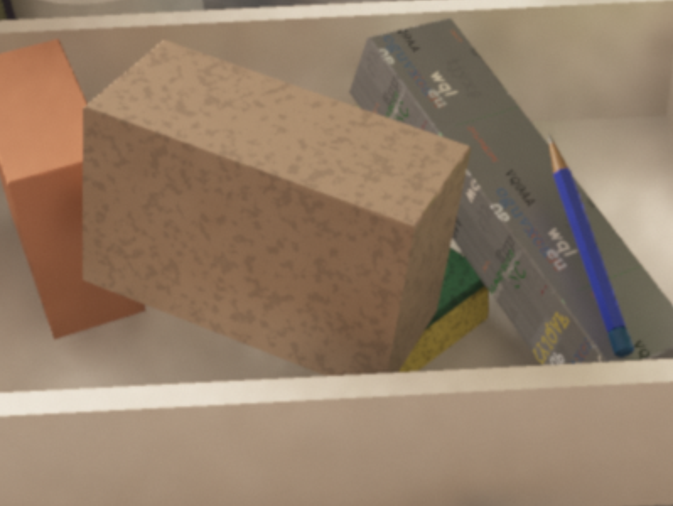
Is the box @ (267,211) located more distant from the camera compared to pixel (422,360)?
Options: Yes | No
=> No
Depth of the pencil @ (591,255) from the viewer?
Options: 559 mm | 1458 mm | 346 mm | 903 mm
=> 559 mm
need distance the box @ (267,211) to the pencil @ (591,255)
Options: 137 mm | 88 mm
=> 137 mm
nearer the camera? pixel (466,430) or pixel (43,297)
Options: pixel (43,297) | pixel (466,430)
=> pixel (466,430)
What's the camera's distance to pixel (233,137)?
Options: 523 mm | 894 mm
=> 523 mm
What's the as-the-crow-flies distance from pixel (80,231) to pixel (446,238)?
Options: 161 mm | 319 mm | 1251 mm | 632 mm
=> 161 mm
